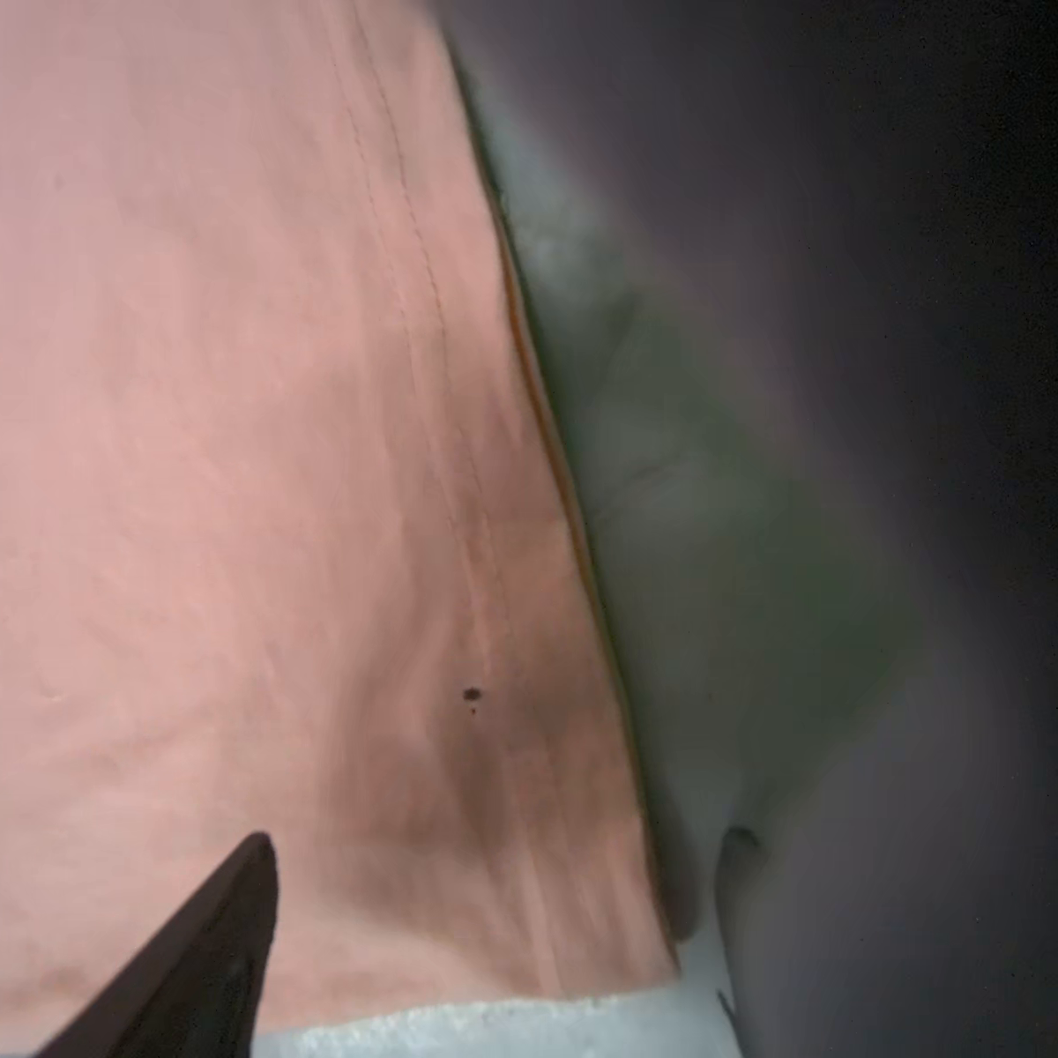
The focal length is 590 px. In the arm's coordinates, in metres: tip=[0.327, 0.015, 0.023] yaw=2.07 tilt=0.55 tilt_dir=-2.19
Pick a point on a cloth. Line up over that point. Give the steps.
Cloth: pixel (125, 575)
Going straight down, the gripper lands at: (506, 830)
Gap right in the picture ≈ -0.079 m
Gap up in the picture ≈ 0.042 m
Picture right, in the arm's axes = (cos(yaw), sin(yaw)) = (cos(2.07), sin(2.07)) = (-0.479, 0.878)
Picture up, in the arm's axes = (-sin(yaw), cos(yaw)) = (-0.878, -0.479)
Move = gap right × picture right + gap up × picture up = -0.079 × (-0.479, 0.878) + 0.042 × (-0.878, -0.479) = (0.001, -0.089) m
Goal = tip + move = (0.327, 0.015) + (0.001, -0.089) = (0.328, -0.074) m
Distance to move = √(0.001² + (-0.089)²) = 0.089 m
Lined up already (within 0.02 m)? 0.089 ≥ 0.02, so no
